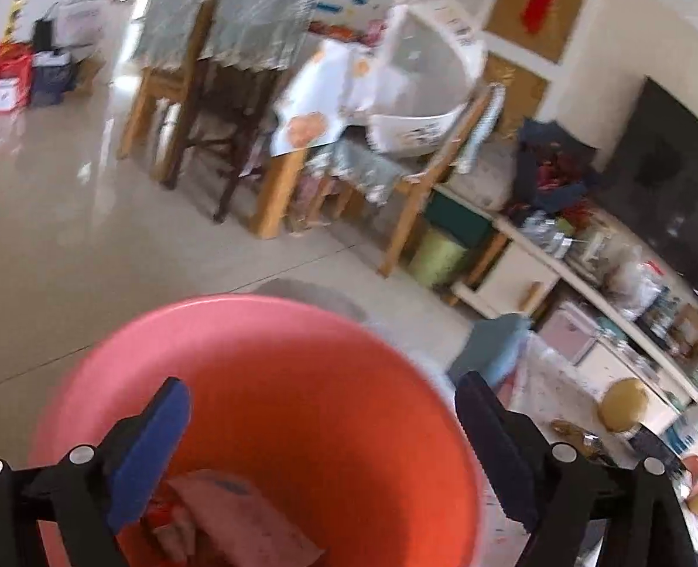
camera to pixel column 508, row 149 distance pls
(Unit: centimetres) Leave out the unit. 138.2
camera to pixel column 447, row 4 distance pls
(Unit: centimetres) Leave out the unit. 96.0
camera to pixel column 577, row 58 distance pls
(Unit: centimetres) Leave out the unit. 117.3
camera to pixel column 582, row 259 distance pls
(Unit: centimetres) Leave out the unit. 122.5
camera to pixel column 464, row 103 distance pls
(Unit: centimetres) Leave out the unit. 112.1
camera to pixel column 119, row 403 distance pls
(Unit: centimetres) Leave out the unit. 15.1
